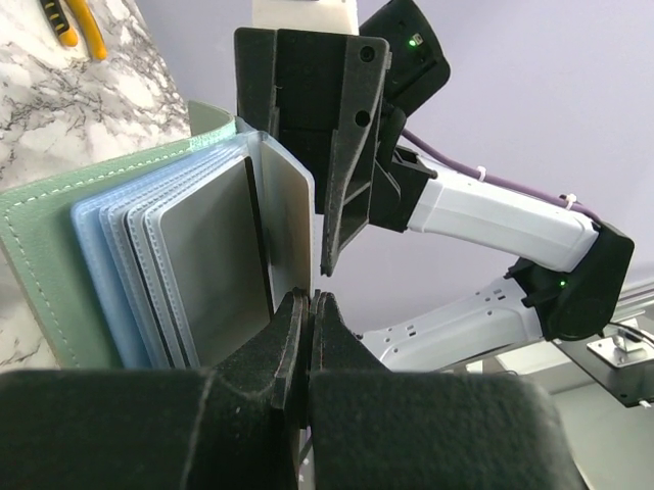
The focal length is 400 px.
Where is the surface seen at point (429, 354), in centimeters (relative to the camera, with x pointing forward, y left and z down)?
(44.0, -10.9, 11.5)

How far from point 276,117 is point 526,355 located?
3094mm

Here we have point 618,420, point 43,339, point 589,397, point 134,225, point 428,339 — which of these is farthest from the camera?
point 589,397

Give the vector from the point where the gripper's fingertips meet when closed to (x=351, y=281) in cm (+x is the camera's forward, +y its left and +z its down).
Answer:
(62.2, -4.6, 4.1)

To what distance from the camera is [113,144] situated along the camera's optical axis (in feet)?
1.27

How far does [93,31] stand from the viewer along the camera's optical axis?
391 millimetres

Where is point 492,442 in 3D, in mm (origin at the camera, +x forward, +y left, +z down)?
(30, -12, 15)

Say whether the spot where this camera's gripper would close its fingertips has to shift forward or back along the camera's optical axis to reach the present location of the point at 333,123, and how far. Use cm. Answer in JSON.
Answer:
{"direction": "forward", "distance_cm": 5.7}

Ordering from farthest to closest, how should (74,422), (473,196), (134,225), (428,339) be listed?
1. (428,339)
2. (473,196)
3. (134,225)
4. (74,422)

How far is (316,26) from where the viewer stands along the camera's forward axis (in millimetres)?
202

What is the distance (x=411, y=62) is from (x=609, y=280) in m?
0.28

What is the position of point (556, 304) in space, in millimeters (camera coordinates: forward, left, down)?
(393, -224, 54)

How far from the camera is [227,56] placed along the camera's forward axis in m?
0.61

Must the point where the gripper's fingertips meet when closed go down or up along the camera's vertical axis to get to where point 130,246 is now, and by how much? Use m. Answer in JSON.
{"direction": "up", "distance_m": 0.020}

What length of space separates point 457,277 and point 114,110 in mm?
618

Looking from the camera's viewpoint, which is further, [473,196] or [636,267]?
[636,267]

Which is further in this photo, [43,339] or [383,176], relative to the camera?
[383,176]

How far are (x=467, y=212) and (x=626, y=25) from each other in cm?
48.5

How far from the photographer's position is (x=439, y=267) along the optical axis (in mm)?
758

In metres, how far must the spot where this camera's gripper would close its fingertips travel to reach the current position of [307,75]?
0.12

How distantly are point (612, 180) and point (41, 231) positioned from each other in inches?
31.97

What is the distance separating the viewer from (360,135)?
0.20m

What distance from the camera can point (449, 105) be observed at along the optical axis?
62.7cm

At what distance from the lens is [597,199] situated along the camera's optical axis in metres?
0.69

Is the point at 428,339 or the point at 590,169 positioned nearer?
the point at 428,339

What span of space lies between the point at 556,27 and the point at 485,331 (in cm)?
46.9

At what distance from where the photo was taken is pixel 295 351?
8.8 centimetres
